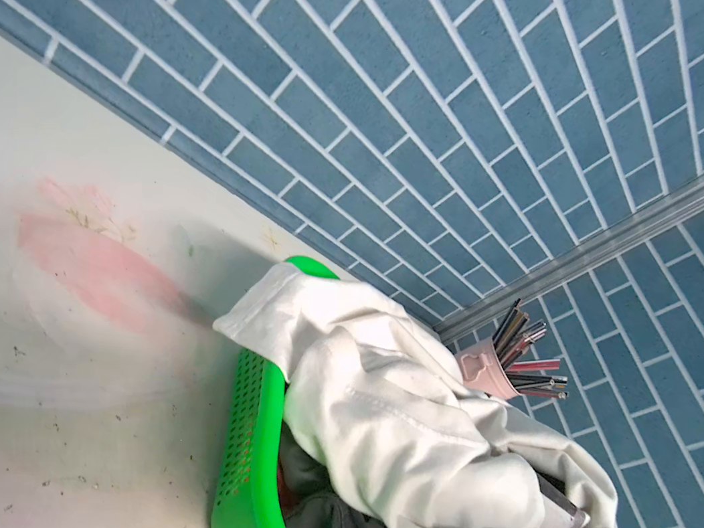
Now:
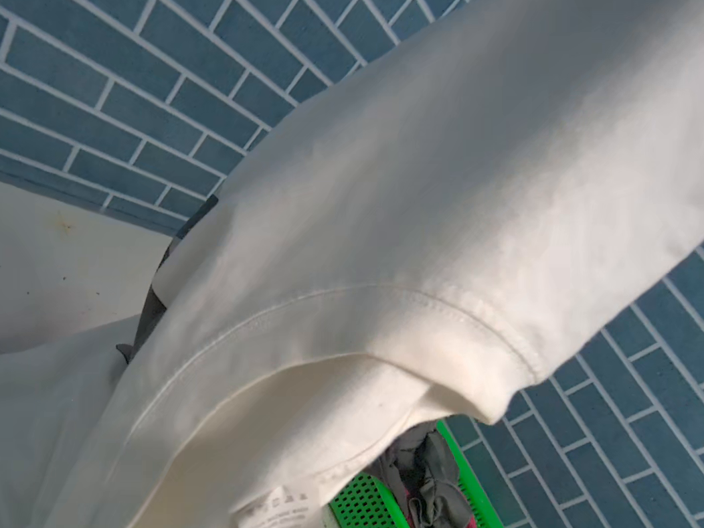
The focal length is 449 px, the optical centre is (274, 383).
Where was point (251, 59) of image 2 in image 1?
[468, 130]
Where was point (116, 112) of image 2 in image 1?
[340, 155]
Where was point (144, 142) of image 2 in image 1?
[351, 185]
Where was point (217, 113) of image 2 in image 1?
[421, 171]
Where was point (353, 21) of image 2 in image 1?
[573, 111]
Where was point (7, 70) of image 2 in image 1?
[273, 108]
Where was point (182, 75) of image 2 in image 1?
[406, 135]
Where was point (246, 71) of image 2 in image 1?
[461, 140]
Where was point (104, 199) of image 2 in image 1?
[299, 225]
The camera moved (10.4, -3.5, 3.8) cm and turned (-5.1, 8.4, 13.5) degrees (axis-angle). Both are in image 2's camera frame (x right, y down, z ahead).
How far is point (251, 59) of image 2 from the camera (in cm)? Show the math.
Same point in image 1: (468, 130)
Lens distortion: small, but non-square pixels can throw off triangulation
Depth ≈ 49.8 cm
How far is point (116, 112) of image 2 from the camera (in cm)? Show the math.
Same point in image 1: (340, 155)
Lens distortion: small, but non-square pixels can throw off triangulation
Depth ≈ 48.4 cm
